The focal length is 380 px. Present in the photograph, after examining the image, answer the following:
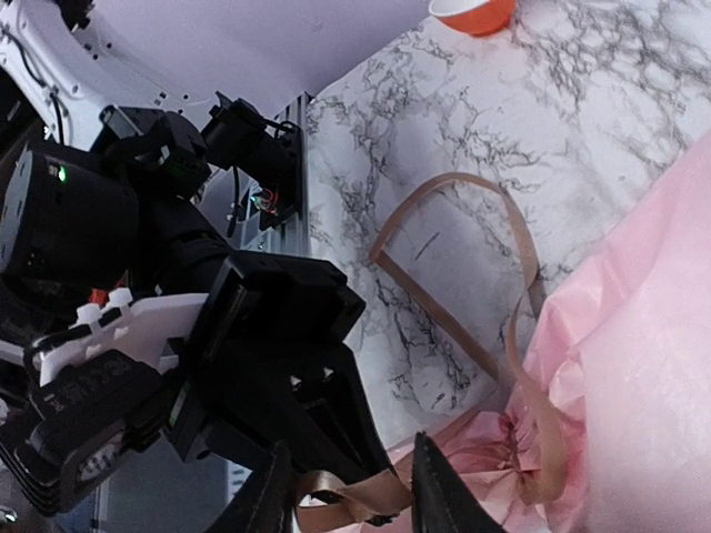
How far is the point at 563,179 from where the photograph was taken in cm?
24.4

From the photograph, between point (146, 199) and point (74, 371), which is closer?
point (74, 371)

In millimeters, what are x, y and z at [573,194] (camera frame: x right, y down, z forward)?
(159, -48, 233)

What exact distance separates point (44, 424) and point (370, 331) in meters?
0.249

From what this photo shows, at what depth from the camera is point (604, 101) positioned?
243mm

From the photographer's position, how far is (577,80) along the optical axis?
0.891 feet

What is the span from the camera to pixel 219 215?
62.1 centimetres

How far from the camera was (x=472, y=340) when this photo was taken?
0.237m

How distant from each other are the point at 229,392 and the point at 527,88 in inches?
13.72

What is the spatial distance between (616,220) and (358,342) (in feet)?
0.690

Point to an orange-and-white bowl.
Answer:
(472, 11)

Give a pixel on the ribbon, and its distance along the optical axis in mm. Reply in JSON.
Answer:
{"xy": [428, 307], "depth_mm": 273}

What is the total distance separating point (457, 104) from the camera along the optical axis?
36.1 centimetres

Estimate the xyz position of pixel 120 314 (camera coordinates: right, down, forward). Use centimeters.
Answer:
(-6.9, 1.6, 10.3)

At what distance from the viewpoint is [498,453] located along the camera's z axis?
0.151 m

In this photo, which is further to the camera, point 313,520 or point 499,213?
point 499,213

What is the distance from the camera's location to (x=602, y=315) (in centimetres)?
15.5

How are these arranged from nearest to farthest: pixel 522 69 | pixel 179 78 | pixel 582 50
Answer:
pixel 582 50 < pixel 522 69 < pixel 179 78

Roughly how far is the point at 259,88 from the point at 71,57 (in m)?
0.482
